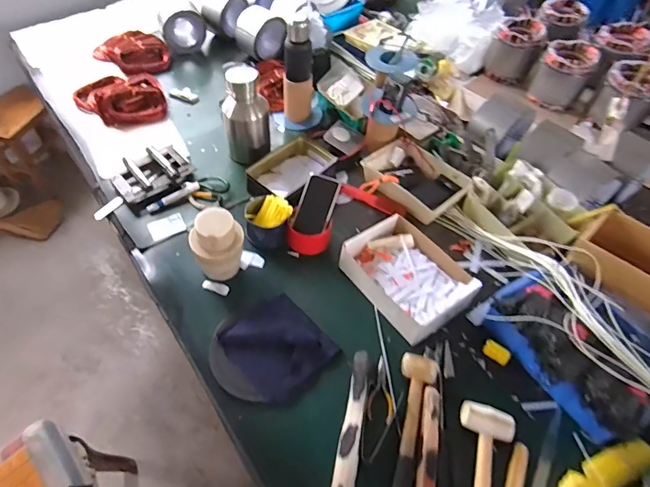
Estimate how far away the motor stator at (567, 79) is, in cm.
133.6
